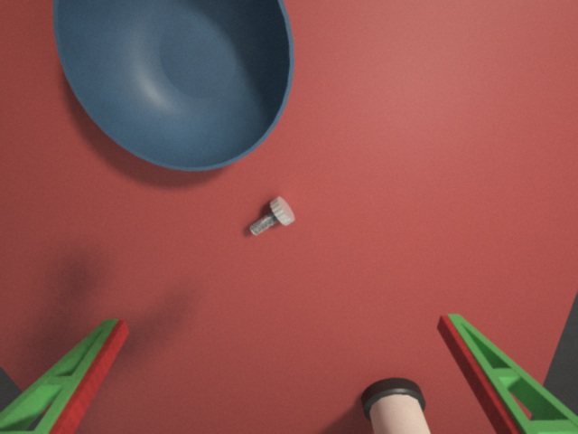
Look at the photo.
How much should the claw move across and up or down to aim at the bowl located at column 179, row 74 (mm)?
Left: 86 millimetres; up: 52 millimetres.

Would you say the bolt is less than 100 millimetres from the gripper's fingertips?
No.

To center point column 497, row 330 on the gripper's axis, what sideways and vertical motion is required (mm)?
Right: 277 millimetres; down: 252 millimetres.

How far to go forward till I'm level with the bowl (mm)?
Roughly 224 millimetres.

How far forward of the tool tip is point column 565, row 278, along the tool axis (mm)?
Roughly 223 millimetres.

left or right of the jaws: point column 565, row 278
Right.

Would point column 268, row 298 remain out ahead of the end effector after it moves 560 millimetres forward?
No.

